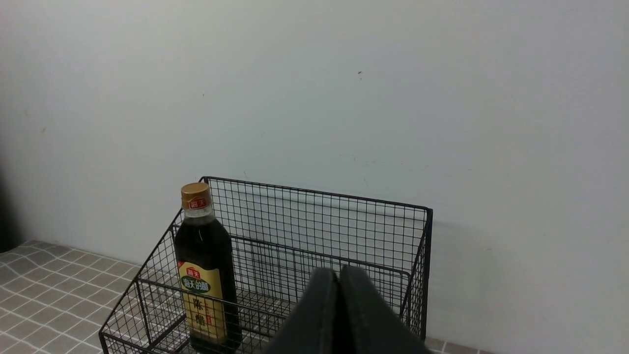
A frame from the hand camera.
(1) teleop here, will the gold cap fit between the pads at 8 centimeters open?
Solution: yes
(2) depth of the gold cap
A rough figure will do.
Solution: The depth is 55 centimeters.
(3) How far is the gold cap at pixel (195, 191) away from the small bottle at pixel (202, 237)? A rough figure will do.
Solution: approx 6 centimeters
(4) Estimate how far from the lens the small bottle is. A rough figure will do.
Solution: About 56 centimeters.
